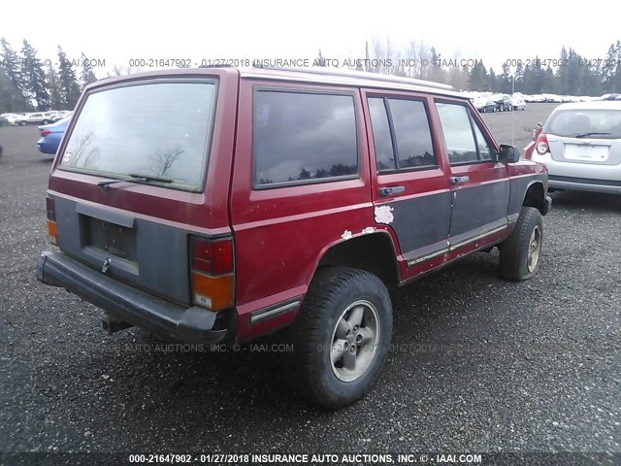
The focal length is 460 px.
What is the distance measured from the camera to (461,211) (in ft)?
11.8

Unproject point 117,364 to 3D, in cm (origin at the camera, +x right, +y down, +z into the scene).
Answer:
(-132, 90, 313)

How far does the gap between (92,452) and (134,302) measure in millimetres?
789

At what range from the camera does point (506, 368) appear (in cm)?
314

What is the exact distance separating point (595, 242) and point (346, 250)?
4601 millimetres

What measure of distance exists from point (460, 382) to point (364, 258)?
1.02 metres

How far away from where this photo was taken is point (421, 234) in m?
3.21

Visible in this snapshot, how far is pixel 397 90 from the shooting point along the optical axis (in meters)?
3.14

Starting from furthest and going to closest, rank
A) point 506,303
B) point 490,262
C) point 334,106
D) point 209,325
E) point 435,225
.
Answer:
point 490,262
point 506,303
point 435,225
point 334,106
point 209,325

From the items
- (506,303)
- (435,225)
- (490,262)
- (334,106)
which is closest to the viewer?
(334,106)

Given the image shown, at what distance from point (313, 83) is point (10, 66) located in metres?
68.4

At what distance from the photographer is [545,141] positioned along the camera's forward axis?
24.9 ft

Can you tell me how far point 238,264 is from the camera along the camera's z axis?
2.13 m

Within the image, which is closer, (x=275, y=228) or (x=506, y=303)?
(x=275, y=228)

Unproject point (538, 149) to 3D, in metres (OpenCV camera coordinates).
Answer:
(3.84, -1.40, 7.69)

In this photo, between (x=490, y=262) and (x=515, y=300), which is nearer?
(x=515, y=300)

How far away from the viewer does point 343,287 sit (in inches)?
102

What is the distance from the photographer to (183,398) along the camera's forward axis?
2773mm

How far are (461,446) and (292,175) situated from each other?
1689 millimetres

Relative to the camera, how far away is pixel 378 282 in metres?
2.86

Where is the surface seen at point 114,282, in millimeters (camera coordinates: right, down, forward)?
(-1102, 275, 2559)

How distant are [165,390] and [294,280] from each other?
3.93 ft

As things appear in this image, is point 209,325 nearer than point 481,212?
Yes
